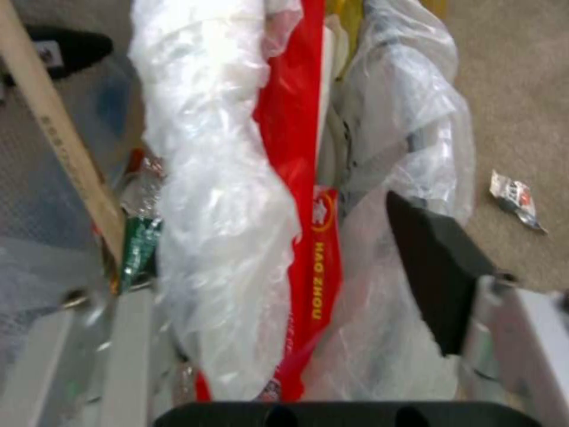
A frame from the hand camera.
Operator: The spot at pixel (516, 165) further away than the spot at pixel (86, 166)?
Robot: Yes
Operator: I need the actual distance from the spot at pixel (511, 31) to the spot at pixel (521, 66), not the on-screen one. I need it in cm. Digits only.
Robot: 15.4
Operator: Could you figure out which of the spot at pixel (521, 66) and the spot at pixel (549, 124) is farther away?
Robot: spot at pixel (521, 66)
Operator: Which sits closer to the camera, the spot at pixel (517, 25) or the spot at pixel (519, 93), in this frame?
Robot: spot at pixel (519, 93)
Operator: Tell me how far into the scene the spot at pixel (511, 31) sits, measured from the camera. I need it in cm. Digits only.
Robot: 82.4
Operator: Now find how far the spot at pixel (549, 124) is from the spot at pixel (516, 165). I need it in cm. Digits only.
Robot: 14.0
